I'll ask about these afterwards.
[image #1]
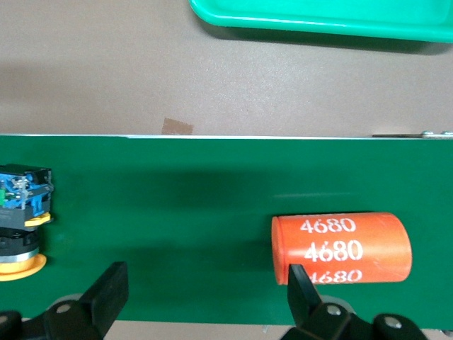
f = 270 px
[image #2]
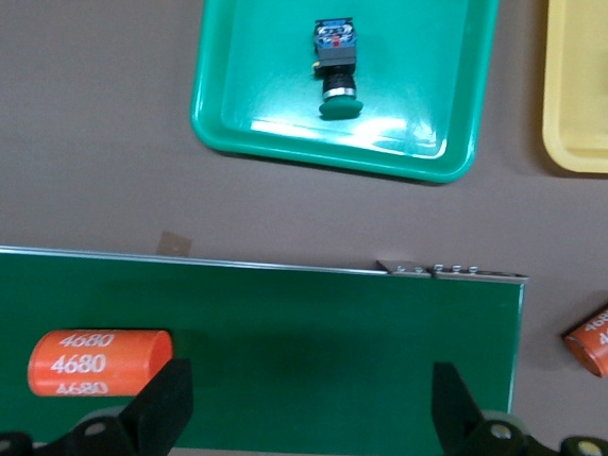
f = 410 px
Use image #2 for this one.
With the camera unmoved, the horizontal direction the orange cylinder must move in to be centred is right.
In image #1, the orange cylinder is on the right.
